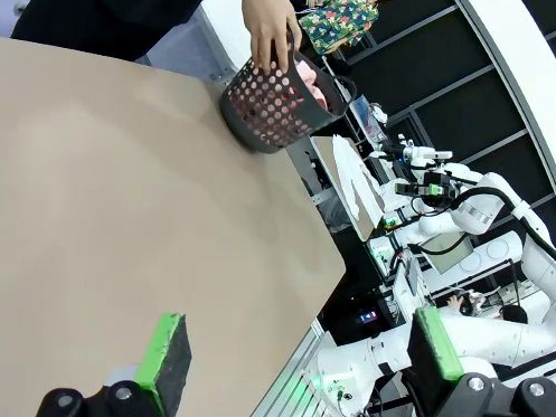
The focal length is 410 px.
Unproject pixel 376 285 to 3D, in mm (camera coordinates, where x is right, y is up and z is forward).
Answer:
(509, -402, 2044)

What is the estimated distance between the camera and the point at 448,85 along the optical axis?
166.80 inches

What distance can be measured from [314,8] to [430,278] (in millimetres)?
2426

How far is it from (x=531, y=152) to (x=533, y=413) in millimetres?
4970

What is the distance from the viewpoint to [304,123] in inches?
33.00

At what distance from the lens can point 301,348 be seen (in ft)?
3.359

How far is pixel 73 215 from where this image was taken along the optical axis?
0.423 meters

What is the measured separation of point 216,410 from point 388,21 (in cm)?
472.4

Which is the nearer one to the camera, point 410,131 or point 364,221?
point 364,221

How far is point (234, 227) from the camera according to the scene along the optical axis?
0.730 metres

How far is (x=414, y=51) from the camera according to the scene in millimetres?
4273

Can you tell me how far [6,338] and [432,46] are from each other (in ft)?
15.736

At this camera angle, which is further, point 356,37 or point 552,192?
point 552,192

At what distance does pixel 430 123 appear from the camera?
174.38 inches

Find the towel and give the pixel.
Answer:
[310, 78]

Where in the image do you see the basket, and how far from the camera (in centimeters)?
(272, 109), 82.6 centimeters

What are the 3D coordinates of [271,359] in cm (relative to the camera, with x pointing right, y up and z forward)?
(-1.3, -24.3, 62.6)

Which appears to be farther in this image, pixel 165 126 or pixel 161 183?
pixel 165 126

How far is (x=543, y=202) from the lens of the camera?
163.16 inches
